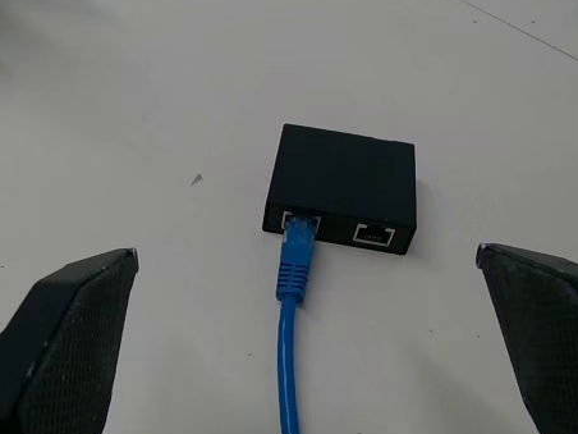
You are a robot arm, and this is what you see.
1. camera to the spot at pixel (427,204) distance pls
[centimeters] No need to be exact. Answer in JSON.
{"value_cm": 21}
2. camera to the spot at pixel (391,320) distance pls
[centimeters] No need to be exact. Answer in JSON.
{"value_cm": 18}
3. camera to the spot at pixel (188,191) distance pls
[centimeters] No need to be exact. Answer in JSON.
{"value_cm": 20}
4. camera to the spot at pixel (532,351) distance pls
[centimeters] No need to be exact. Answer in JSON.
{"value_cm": 9}
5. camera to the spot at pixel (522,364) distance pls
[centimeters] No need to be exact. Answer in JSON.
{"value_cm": 9}
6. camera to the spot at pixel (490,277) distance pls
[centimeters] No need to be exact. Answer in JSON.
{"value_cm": 10}
